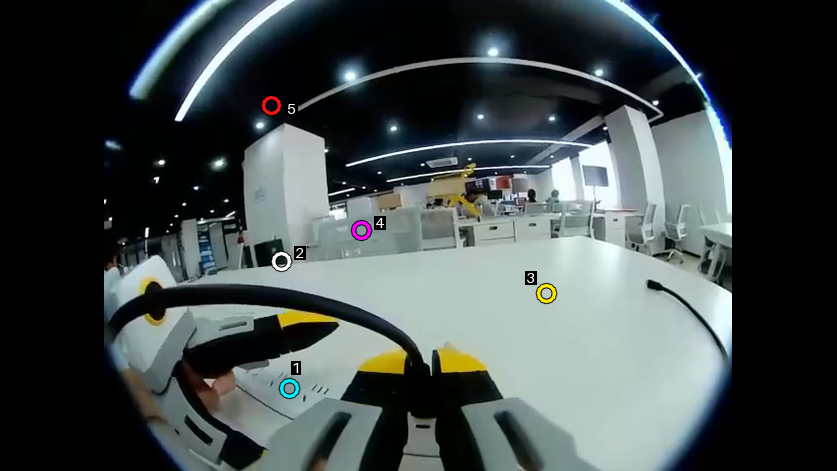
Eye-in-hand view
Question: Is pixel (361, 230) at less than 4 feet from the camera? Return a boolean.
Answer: true

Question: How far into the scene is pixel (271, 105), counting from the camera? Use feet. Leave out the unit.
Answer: 6.1

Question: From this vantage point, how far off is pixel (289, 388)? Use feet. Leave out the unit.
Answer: 0.4

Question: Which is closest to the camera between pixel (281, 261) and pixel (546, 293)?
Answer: pixel (546, 293)

